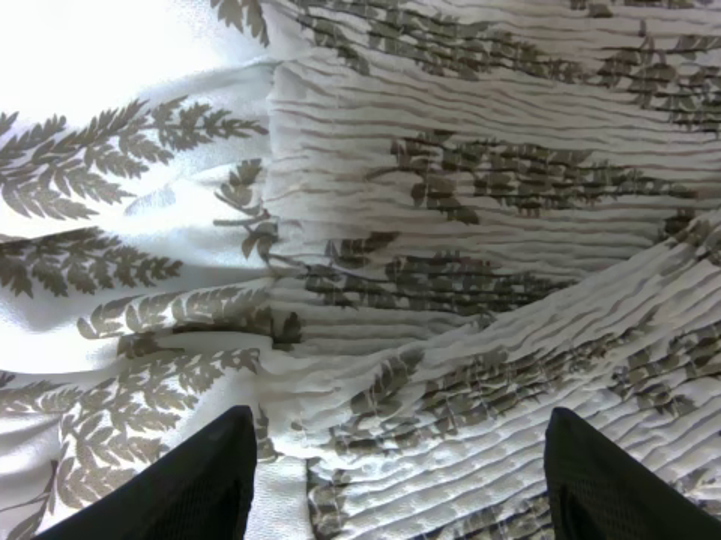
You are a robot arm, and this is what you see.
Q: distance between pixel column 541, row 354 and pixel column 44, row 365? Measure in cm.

13.6 centimetres

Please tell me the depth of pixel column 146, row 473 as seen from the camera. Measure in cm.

6.9 centimetres

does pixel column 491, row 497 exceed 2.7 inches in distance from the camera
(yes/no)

Yes

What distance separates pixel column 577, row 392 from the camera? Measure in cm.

12.7 centimetres

